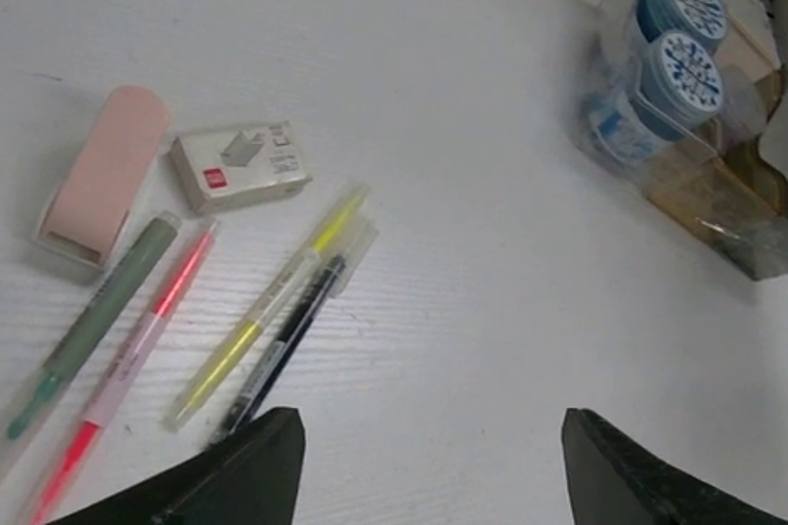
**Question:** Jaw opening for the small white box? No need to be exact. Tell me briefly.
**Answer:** 3 centimeters

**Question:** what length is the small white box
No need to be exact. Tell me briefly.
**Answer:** Approximately 6 centimeters.

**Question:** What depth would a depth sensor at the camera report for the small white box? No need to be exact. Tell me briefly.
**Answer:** I'd say 29 centimeters.

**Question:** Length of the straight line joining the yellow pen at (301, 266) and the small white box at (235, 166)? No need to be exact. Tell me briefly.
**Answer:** Close to 5 centimeters.

